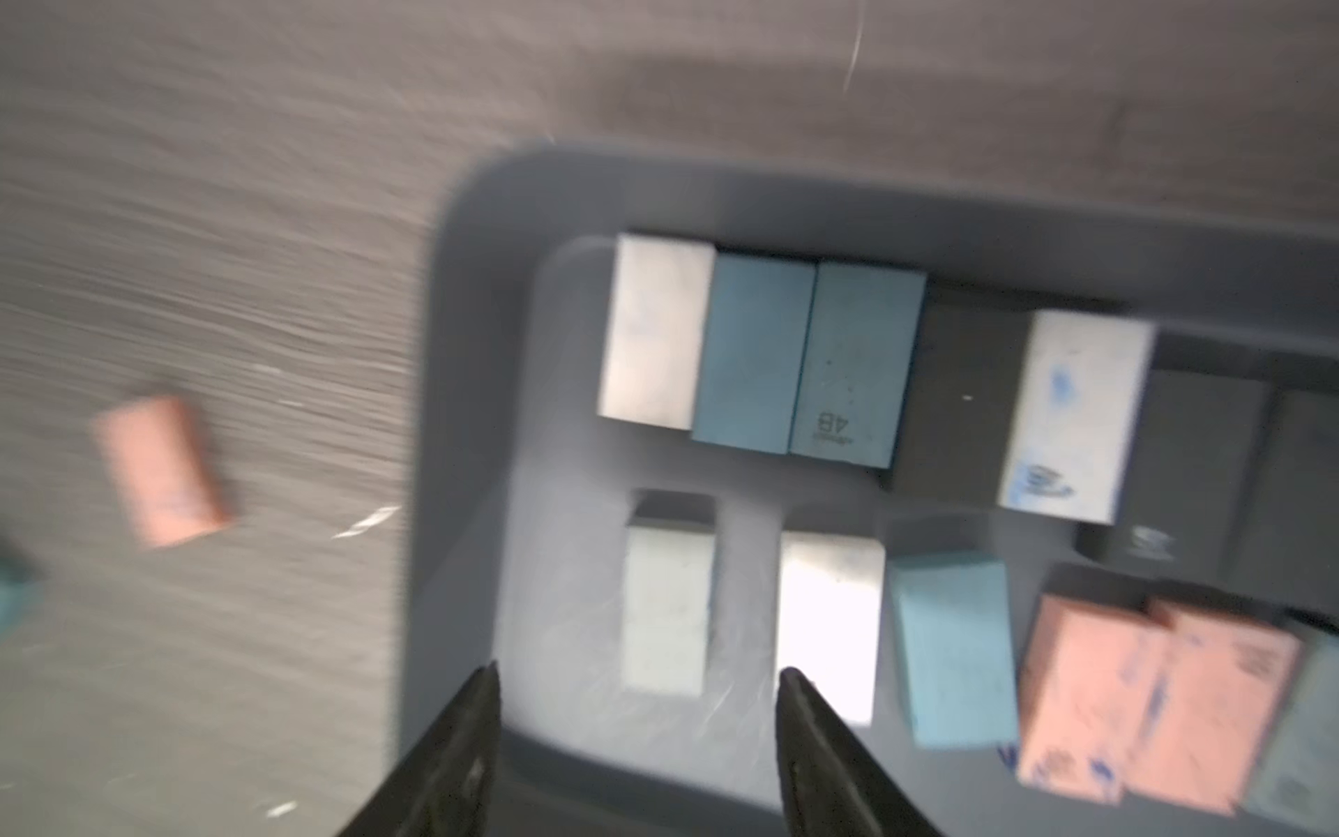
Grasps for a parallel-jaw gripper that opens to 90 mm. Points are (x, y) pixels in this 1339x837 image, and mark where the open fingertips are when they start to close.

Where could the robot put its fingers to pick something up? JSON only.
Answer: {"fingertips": [[653, 726], [699, 464]]}

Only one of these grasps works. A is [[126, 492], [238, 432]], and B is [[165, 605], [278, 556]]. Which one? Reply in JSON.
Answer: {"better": "A", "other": "misses"}

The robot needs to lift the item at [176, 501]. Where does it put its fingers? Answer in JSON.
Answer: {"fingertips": [[166, 364], [194, 564]]}

